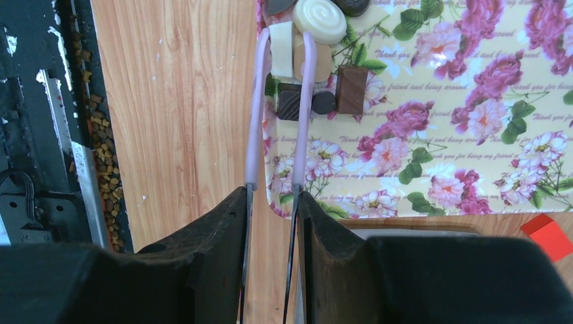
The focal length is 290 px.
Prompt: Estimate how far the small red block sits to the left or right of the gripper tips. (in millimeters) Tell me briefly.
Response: 249 mm right, approximately.

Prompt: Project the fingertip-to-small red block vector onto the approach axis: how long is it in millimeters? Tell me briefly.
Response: 42 mm in the pointing direction.

